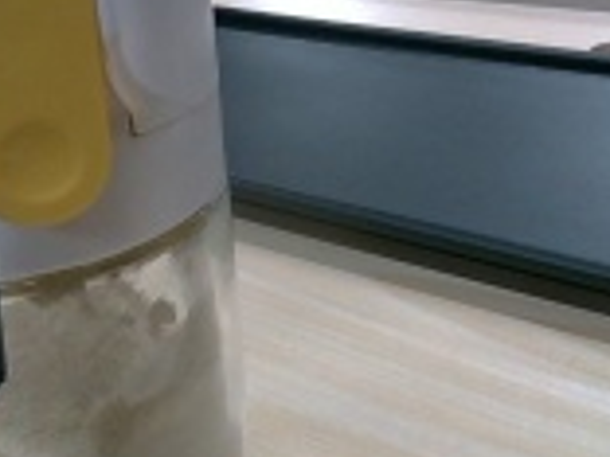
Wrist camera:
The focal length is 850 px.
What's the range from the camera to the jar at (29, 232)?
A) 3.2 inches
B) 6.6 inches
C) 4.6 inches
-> C
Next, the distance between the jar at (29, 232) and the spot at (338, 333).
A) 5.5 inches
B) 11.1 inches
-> A
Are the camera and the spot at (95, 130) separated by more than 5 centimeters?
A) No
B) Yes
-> B
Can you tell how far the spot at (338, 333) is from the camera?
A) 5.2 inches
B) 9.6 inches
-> B
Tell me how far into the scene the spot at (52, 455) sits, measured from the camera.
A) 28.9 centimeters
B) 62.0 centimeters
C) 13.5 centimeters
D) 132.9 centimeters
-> C
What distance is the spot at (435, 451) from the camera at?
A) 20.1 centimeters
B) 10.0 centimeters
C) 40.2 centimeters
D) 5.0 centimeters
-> A
